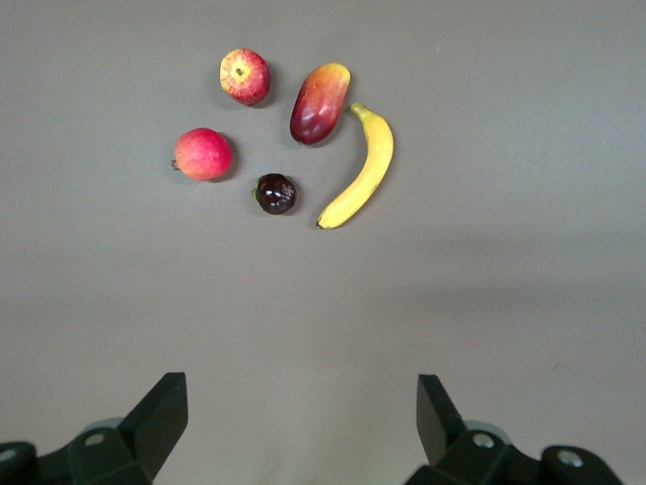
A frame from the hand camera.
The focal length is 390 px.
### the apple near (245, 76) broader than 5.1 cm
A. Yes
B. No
A

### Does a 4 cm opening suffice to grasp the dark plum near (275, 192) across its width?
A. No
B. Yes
A

